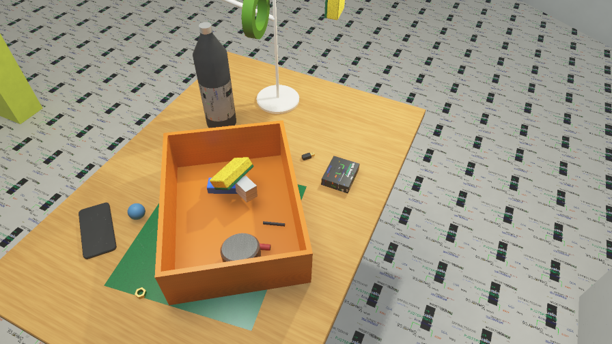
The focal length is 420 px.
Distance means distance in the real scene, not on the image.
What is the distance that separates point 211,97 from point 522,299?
1506mm

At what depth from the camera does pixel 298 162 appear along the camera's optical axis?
115.4 cm

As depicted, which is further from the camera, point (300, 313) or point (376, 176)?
point (376, 176)

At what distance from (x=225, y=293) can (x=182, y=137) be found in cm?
40.8

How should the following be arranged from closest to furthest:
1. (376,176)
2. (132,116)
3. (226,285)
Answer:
(226,285)
(376,176)
(132,116)

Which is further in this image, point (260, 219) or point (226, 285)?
point (260, 219)

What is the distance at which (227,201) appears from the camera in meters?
1.056

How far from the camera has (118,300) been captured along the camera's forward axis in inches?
34.68

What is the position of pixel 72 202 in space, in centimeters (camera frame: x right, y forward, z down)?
(-58.2, 105.0, 7.6)

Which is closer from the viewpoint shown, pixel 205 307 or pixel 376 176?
pixel 205 307

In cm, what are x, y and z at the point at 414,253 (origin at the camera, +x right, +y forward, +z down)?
(48.8, 190.2, 36.8)

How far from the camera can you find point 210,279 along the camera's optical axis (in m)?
0.829

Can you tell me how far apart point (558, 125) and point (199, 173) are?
2277mm

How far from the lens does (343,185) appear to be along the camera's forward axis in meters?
1.070

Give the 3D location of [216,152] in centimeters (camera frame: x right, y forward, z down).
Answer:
(-23.7, 111.6, -5.1)

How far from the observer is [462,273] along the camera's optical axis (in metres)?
1.840

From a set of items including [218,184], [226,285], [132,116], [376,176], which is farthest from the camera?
[132,116]

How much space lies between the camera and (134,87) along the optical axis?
2680 mm

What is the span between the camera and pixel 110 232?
983mm

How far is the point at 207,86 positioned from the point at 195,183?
0.257 metres

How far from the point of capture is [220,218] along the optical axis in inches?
40.24

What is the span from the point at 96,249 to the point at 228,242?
306 mm

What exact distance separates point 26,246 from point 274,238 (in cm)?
56.7
